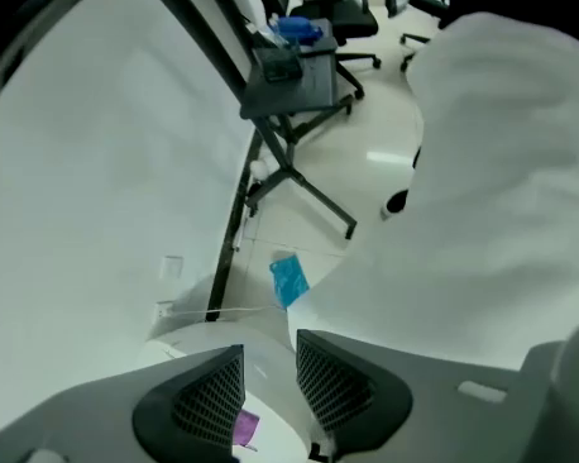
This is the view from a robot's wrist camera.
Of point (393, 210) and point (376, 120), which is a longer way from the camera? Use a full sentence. Comparing point (393, 210) with point (376, 120), the object at greater depth is point (376, 120).
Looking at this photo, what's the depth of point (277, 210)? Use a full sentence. The distance from the camera to point (277, 210) is 1008 mm.
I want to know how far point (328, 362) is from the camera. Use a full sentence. Along the camera's viewing axis, point (328, 362) is 78 mm out.
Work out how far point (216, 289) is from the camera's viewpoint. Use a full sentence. From the look of it, point (216, 289) is 927 mm from the camera.
